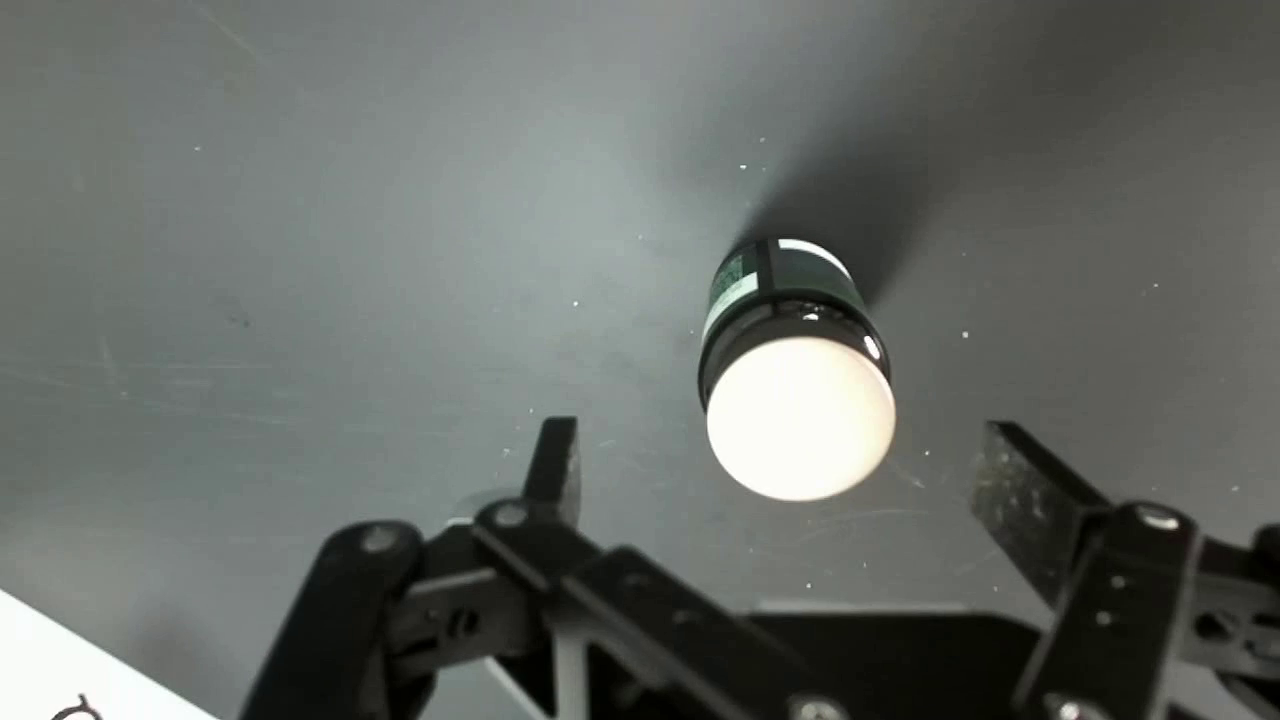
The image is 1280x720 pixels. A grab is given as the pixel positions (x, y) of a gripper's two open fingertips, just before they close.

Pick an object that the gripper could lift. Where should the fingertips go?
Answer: [[674, 392], [916, 361]]

